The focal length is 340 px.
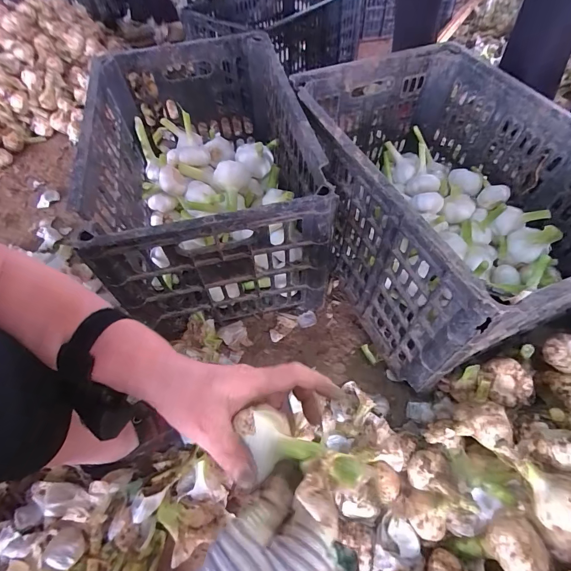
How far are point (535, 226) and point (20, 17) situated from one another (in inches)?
55.59

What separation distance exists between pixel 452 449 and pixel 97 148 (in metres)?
0.65

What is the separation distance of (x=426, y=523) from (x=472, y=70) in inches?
28.01

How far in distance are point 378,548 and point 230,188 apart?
56.8 centimetres

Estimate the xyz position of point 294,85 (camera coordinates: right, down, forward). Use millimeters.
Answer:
(15, -310, 529)

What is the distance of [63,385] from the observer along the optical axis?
0.31 meters

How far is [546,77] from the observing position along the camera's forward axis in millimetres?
861

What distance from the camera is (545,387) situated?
0.49 m

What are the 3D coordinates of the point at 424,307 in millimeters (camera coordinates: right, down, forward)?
(174, 28, 427)

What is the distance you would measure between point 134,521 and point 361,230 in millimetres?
512

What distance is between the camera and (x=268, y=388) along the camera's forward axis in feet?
0.88

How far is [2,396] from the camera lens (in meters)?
0.29

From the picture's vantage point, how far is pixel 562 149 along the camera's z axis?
513 millimetres

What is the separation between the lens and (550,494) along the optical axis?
34.9cm

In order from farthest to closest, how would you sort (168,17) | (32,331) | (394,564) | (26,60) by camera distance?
(168,17)
(26,60)
(394,564)
(32,331)

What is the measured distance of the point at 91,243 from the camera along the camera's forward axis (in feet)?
1.22

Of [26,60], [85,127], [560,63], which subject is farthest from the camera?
[26,60]

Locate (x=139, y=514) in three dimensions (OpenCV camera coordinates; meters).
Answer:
(-0.194, 0.304, 0.453)

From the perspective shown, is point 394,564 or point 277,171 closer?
point 394,564

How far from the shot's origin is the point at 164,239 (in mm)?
404

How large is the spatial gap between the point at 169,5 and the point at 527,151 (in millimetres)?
1294

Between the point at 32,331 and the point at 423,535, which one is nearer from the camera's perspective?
the point at 32,331

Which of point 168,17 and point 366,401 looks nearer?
point 366,401
